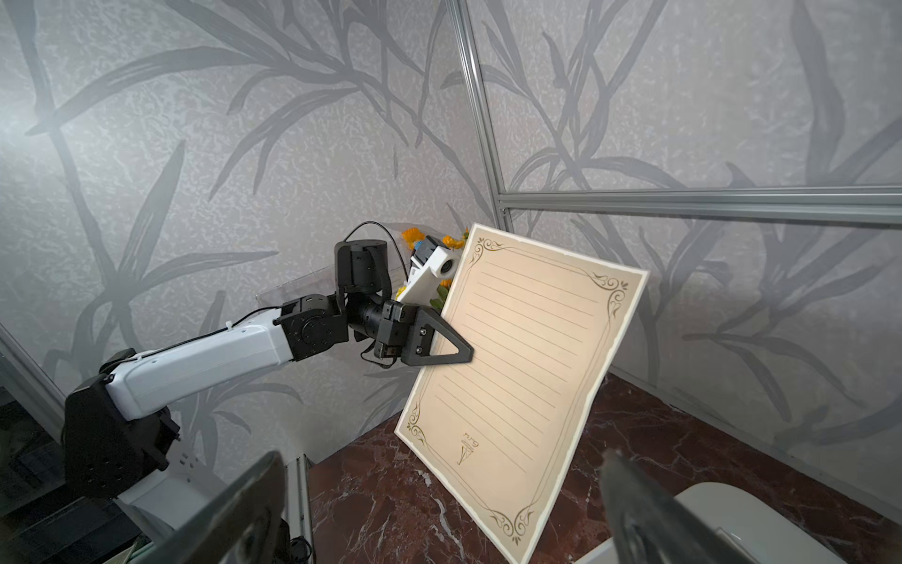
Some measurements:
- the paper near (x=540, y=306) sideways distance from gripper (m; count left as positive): -0.094
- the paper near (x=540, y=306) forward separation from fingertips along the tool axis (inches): 8.1
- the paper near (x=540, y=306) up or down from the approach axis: down
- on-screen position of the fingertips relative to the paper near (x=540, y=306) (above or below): below
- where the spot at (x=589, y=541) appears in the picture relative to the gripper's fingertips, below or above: below
